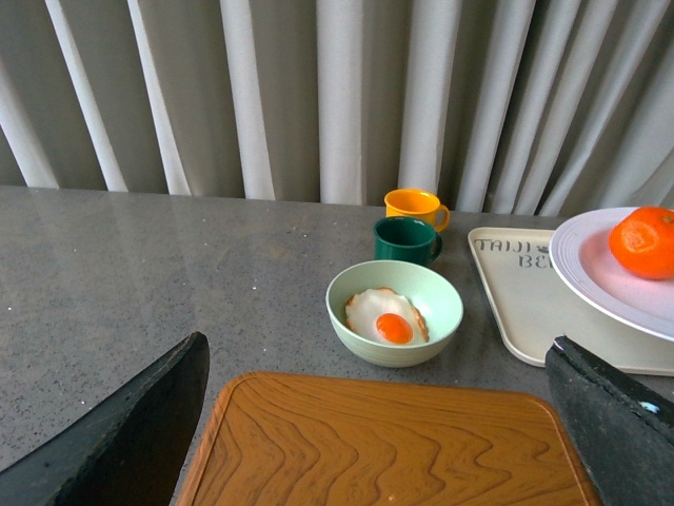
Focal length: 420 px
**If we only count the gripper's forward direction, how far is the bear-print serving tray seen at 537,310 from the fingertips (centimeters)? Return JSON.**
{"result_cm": 31.2}

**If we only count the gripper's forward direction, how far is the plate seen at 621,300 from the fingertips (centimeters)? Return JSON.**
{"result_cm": 27.3}

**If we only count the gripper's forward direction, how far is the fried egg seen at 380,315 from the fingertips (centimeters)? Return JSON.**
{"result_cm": 26.9}

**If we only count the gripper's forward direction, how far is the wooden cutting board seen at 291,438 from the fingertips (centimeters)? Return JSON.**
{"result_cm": 13.8}

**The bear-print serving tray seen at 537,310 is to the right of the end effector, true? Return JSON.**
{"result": true}

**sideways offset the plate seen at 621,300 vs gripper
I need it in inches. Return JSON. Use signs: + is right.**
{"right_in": 11.3}

